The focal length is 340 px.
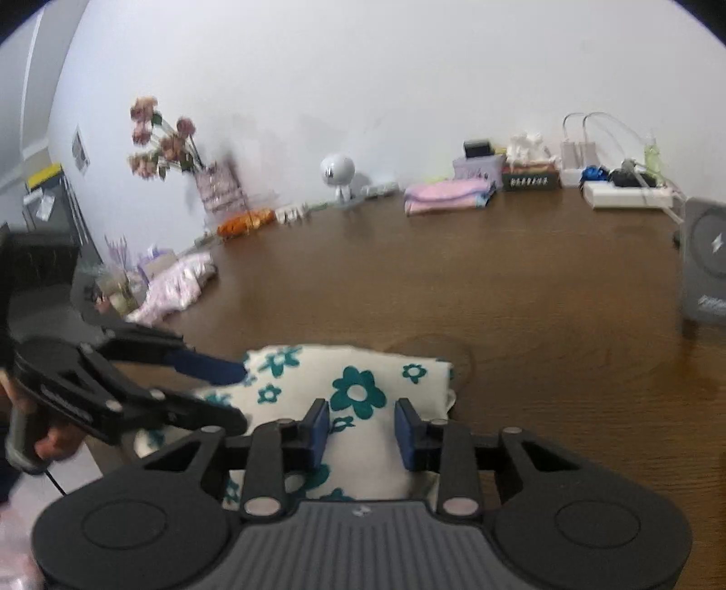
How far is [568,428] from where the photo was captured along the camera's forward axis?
0.156 meters

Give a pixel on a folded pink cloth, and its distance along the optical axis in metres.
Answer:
[446, 193], 0.525 metres

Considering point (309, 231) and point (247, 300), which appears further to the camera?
point (309, 231)

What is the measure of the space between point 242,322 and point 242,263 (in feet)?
0.909

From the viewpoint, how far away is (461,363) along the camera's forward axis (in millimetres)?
227

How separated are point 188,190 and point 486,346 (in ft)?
4.408

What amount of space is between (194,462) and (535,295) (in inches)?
10.94

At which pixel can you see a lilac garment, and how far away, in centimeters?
(181, 285), 55.0 centimeters

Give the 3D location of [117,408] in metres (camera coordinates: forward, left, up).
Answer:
(0.123, 0.115, -0.037)

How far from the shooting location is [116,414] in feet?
0.400

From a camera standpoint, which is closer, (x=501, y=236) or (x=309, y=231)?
(x=501, y=236)

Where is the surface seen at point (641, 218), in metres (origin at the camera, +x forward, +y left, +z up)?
(0.328, -0.379, 0.150)

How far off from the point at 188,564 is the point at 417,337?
24.2 cm

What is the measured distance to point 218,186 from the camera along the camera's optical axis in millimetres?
931

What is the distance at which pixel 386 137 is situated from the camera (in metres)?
0.705

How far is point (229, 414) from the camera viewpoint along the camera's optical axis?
17.7 centimetres

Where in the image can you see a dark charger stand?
(706, 263)

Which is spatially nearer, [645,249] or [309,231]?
[645,249]

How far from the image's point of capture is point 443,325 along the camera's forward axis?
0.882ft

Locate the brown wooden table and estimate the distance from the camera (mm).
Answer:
(544, 295), 262 mm

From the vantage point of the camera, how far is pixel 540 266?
0.988 feet
